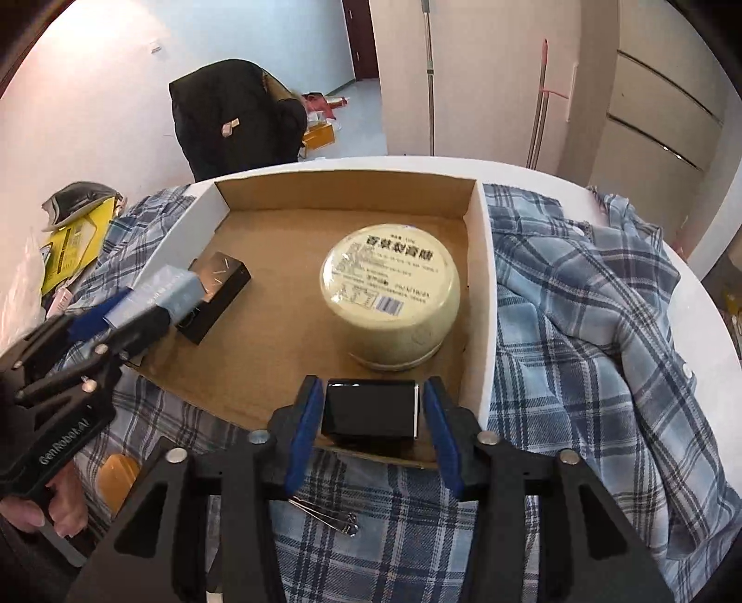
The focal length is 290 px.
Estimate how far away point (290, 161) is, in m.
1.245
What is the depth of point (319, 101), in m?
2.021
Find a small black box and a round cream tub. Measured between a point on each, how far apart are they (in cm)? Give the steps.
Small black box: at (369, 411), depth ≈ 11.6 cm
Round cream tub: at (391, 295), depth ≈ 12.7 cm
Offset in the image plane ≈ 5.1 cm
Depth offset = 12.7 - 11.6 = 1.1 cm
Total distance = sqrt(offset in the image plane^2 + depth offset^2) = sqrt(5.1^2 + 1.1^2) = 5.2 cm
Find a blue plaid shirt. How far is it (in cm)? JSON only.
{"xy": [579, 302], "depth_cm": 15.1}
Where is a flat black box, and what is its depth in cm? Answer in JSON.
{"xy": [218, 288], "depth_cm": 18.1}
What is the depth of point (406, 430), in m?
0.110
